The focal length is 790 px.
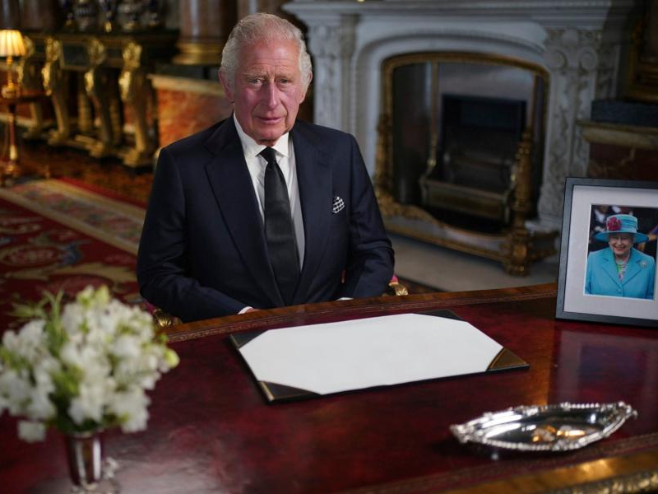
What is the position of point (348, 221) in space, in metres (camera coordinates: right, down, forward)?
(0.06, -0.07, 2.29)

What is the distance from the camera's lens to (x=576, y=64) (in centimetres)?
412

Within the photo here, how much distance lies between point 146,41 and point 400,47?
10.8 feet

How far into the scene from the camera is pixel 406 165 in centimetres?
564

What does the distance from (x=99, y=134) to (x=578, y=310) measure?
788 centimetres

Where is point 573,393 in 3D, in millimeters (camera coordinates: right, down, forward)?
(421, 253, 1374)

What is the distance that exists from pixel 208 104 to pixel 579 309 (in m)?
5.63

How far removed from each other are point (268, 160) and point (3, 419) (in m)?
1.08

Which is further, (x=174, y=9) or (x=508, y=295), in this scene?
(x=174, y=9)

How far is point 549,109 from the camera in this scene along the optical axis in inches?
172

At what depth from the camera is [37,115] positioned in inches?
384

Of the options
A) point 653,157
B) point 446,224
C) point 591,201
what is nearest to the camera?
point 591,201

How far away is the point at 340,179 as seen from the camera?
2.27 m

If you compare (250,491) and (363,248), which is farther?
(363,248)

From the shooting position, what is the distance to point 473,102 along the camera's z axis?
5093 millimetres

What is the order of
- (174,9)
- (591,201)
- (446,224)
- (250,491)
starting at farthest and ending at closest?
(174,9) > (446,224) > (591,201) > (250,491)

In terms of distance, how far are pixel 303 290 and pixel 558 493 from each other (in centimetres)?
117

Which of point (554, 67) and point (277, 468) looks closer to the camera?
point (277, 468)

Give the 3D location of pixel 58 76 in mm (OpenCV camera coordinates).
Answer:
(-3052, -1928, 8902)

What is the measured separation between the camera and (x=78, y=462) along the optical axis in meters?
0.99

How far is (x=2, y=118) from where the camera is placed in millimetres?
11440

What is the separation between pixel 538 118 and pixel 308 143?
9.20 ft

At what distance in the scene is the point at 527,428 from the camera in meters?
1.23
